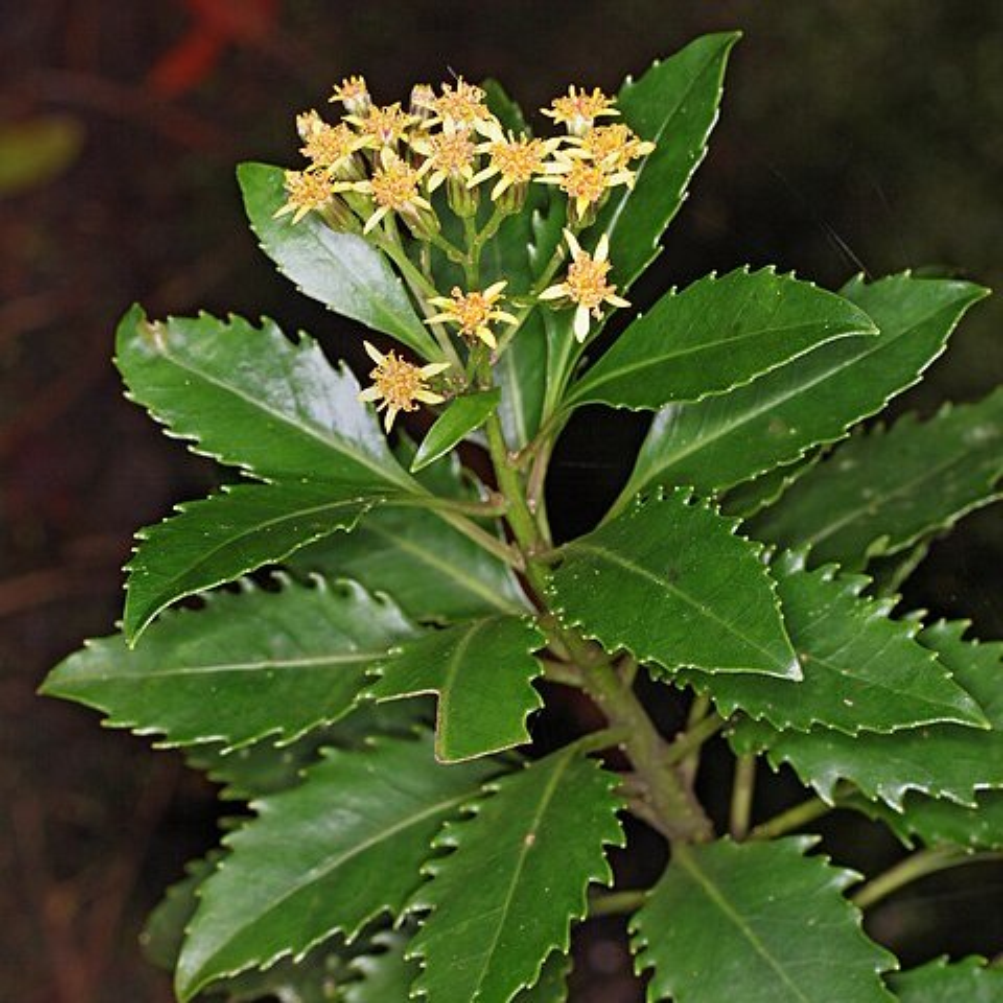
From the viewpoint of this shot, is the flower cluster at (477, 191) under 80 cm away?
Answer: yep
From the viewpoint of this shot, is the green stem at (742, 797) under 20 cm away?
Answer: nope
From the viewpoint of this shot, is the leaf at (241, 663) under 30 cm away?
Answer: nope
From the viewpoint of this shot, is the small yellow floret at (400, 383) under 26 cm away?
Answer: nope
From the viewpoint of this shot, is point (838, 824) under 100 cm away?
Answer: yep
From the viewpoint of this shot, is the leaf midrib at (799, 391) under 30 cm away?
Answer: nope
